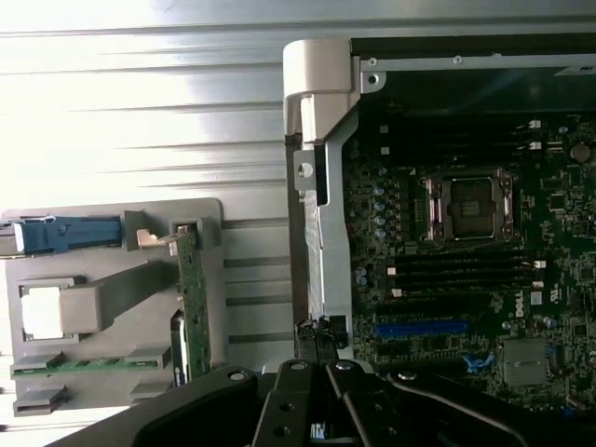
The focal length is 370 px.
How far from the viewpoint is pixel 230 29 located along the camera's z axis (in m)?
0.37

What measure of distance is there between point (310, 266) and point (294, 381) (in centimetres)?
21.7

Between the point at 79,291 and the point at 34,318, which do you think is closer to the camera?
the point at 79,291

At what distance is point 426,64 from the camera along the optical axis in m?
0.21

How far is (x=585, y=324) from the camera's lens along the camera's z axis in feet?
1.22

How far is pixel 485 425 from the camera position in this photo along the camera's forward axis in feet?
0.27

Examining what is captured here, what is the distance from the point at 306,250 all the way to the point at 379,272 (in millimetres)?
76

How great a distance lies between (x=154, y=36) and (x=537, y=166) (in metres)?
0.41

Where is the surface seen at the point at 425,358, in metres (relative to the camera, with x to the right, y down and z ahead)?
(0.129, 0.131, 0.368)

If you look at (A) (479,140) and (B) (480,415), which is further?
(A) (479,140)

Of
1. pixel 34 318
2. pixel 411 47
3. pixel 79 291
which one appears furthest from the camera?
pixel 34 318

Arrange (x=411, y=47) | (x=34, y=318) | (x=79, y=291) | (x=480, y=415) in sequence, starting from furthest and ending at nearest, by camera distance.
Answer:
1. (x=34, y=318)
2. (x=79, y=291)
3. (x=411, y=47)
4. (x=480, y=415)

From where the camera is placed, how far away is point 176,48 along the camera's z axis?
368 millimetres

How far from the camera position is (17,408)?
1.126ft

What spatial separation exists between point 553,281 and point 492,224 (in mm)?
90

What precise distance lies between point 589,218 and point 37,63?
0.57 metres

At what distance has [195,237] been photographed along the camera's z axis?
0.33 meters

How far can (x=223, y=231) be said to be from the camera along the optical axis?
1.231 feet

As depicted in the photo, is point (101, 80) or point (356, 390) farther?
point (101, 80)

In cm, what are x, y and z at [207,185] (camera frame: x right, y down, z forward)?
(-9.2, -4.3, 37.4)

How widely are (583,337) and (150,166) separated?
47.7cm

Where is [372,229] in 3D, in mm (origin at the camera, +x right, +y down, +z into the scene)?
(73, 2, 360)

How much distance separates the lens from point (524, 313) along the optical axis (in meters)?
0.37
